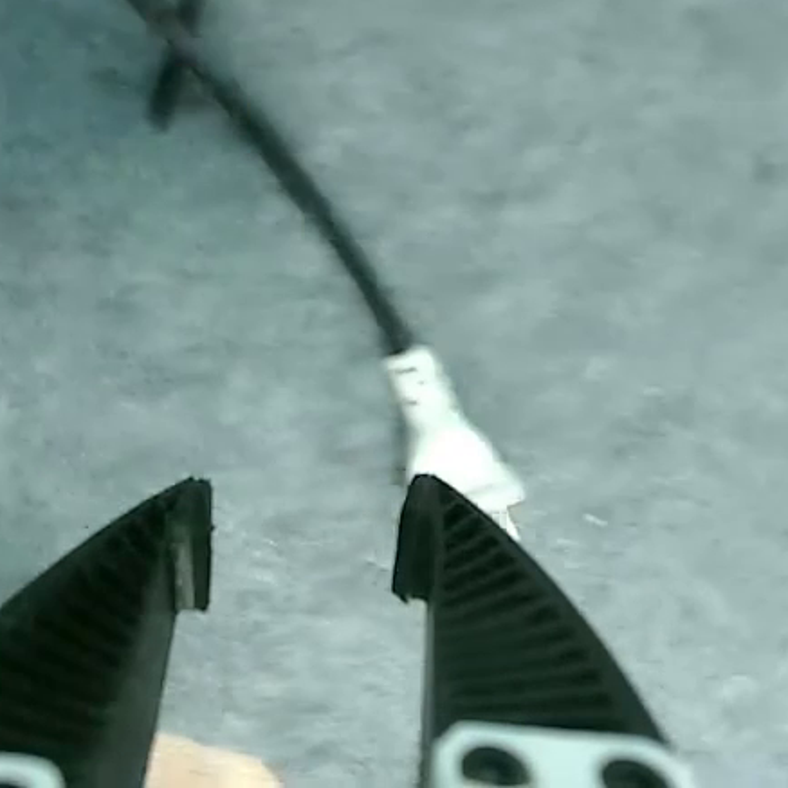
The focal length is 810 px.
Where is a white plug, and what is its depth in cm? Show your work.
Pixel: (449, 431)
Endpoints: (405, 481), (478, 431)
Size in pixels = sqrt((478 - 405)**2 + (481 - 431)**2) = 88 px
True size ~ 2.0 cm
Distance from the camera = focal length * true size / size in pixels = 810 * 2.0 / 88 = 18.4 cm
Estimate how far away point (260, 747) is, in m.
0.202
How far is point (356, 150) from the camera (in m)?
0.165
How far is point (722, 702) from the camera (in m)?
0.206
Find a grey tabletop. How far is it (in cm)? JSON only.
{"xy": [659, 139], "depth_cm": 16.7}
